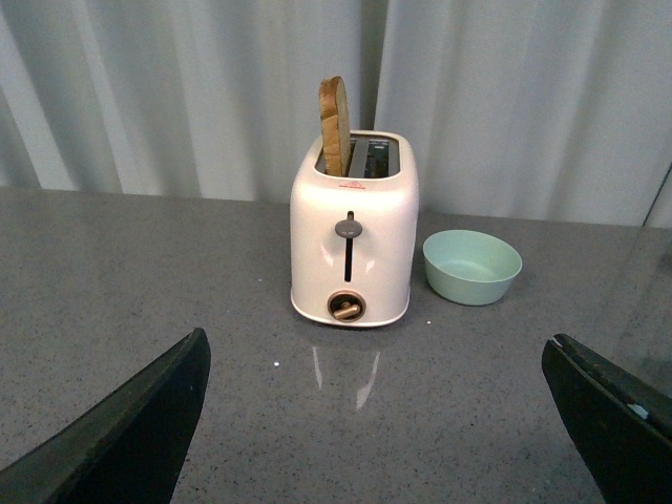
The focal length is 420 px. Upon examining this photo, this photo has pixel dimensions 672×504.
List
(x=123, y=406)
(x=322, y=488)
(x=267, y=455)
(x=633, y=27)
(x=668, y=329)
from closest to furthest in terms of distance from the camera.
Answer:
(x=123, y=406), (x=322, y=488), (x=267, y=455), (x=668, y=329), (x=633, y=27)

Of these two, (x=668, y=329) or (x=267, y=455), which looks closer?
(x=267, y=455)

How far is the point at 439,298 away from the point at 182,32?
0.512 metres

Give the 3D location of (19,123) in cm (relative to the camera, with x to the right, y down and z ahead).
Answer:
(-52.5, -22.4, 68.9)

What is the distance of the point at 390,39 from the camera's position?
1.823 ft

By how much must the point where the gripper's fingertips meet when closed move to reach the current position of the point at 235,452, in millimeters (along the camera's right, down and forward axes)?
(-88, 132, 228)

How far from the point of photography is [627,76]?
575mm

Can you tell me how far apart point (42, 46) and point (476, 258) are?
0.710m

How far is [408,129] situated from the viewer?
642 mm

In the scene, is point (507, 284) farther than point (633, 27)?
No

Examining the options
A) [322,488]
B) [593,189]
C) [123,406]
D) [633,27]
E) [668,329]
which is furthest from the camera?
[593,189]

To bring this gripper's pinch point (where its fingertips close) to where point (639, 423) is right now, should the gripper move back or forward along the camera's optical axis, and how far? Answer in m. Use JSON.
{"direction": "back", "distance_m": 0.030}

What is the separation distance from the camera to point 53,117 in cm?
68.7

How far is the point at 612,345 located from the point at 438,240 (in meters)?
0.224

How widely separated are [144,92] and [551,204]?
68.5cm

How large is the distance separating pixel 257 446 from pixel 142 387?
0.289 metres

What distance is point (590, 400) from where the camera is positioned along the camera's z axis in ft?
0.273

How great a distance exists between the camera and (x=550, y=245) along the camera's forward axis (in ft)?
2.086

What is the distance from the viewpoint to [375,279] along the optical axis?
40.2cm

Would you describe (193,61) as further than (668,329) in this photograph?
Yes

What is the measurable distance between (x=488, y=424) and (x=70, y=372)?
15.27 inches

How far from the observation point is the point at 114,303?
0.486 metres

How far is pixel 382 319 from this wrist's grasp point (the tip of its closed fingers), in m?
0.337

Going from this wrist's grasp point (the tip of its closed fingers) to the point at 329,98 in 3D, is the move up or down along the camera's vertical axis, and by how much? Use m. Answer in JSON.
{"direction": "up", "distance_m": 0.176}

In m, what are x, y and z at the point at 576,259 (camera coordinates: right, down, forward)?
(0.348, 0.003, 0.601)

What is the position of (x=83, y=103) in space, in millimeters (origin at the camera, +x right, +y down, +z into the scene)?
(-413, -253, 680)

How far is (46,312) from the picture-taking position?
47.2 cm
